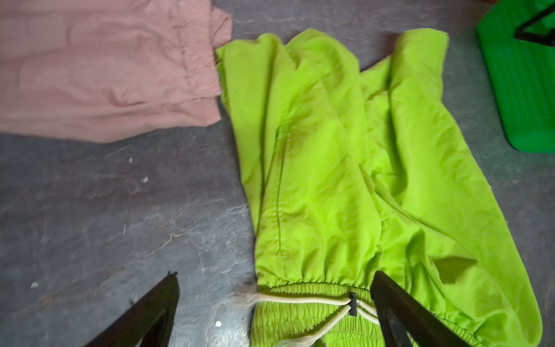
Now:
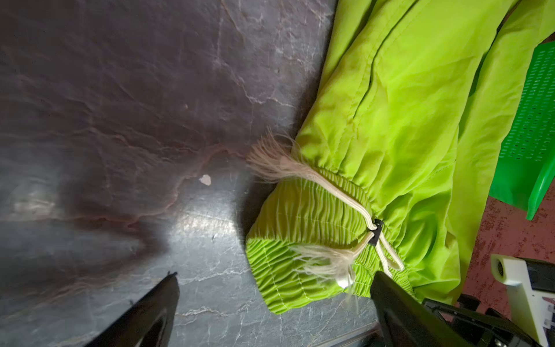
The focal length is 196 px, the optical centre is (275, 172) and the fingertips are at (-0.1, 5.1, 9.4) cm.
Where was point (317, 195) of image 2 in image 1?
[272, 307]
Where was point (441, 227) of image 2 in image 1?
[428, 267]
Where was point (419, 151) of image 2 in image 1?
[353, 227]
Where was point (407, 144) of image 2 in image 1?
[344, 224]
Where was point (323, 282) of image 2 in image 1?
out of view
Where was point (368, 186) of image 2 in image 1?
[319, 276]
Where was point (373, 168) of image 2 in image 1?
[314, 264]
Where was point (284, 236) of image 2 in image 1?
[260, 343]
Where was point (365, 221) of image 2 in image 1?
[326, 304]
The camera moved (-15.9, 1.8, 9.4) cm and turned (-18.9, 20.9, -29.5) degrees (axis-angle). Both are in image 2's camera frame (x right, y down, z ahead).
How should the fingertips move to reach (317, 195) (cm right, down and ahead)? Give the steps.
In image 1: (272, 307)
Lens distortion: small
Without the rotation = (272, 307) rotated by (18.9, -20.9, 29.5) degrees = (154, 204)
Shift in x = 154 − 317 = -163 px
Pixels from centre = 154 − 275 = -121 px
Depth = (focal length × move right − pixels from centre × move ahead) / shift = (196 × (-15.9) − (-121) × 9.4) / (-163) = (-3116.4 − (-1137.4)) / (-163) = -1979 / (-163) = 12.1 cm
Right of the camera = (x − centre x) × depth / focal length = (317 − 275) × 12.1 / 196 = 2.6 cm
Down from the camera = (y − centre y) × depth / focal length = (195 − 172) × 12.1 / 196 = 1.4 cm
From the fingertips = (right, down, depth) − fingertips = (2.6, 1.4, 12.1) − (-0.1, 5.1, 9.4) = (2.7, -3.7, 2.7) cm
Would closing now pinch that exact spot? no
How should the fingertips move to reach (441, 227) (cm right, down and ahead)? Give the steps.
In image 1: (428, 267)
Lens distortion: small
Without the rotation = (428, 267) rotated by (18.9, -20.9, 29.5) degrees = (293, 221)
Shift in x = 293 − 441 = -148 px
Pixels from centre = 293 − 275 = 18 px
Depth = (focal length × move right − pixels from centre × move ahead) / shift = (196 × (-15.9) − 18 × 9.4) / (-148) = (-3116.4 − 169.2) / (-148) = -3285.6 / (-148) = 22.2 cm
Right of the camera ≈ 18.9 cm
Down from the camera ≈ 5.9 cm
From the fingertips = (right, down, depth) − fingertips = (18.9, 5.9, 22.2) − (-0.1, 5.1, 9.4) = (19.0, 0.8, 12.8) cm
Would closing now pinch that exact spot? no
